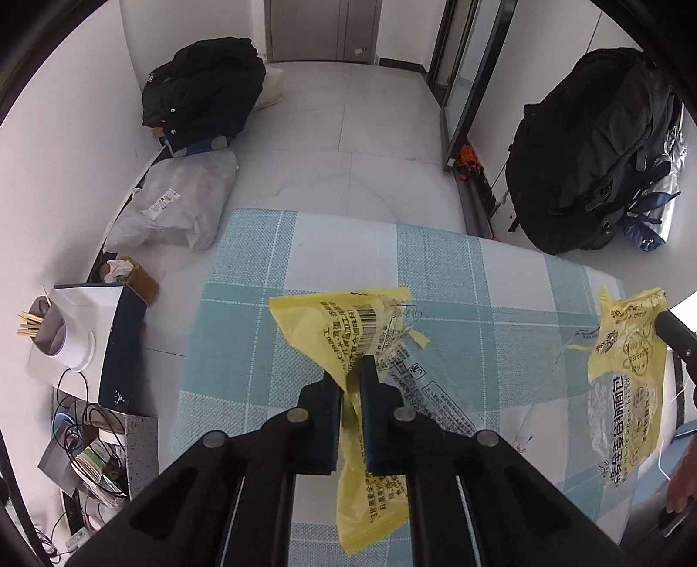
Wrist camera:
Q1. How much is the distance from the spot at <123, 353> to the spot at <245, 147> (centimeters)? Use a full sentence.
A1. The distance of the spot at <123, 353> from the spot at <245, 147> is about 84.8 centimeters.

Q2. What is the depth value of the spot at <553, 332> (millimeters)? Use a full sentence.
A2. The depth of the spot at <553, 332> is 171 millimeters.

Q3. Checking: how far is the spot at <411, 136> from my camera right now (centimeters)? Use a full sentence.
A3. The spot at <411, 136> appears at a camera distance of 98.7 centimeters.

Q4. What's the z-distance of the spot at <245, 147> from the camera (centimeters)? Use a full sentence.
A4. The spot at <245, 147> appears at a camera distance of 86.9 centimeters.

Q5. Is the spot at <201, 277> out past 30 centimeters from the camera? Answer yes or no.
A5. yes

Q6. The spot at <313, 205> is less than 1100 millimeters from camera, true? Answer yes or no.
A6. yes

